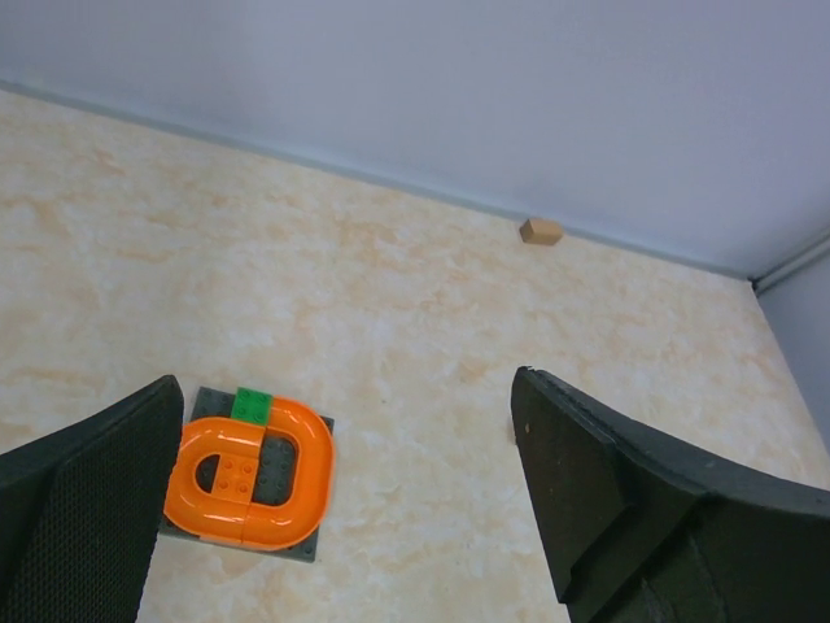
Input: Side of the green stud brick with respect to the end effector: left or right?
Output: Left
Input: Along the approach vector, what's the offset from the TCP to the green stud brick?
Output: 0.175 m
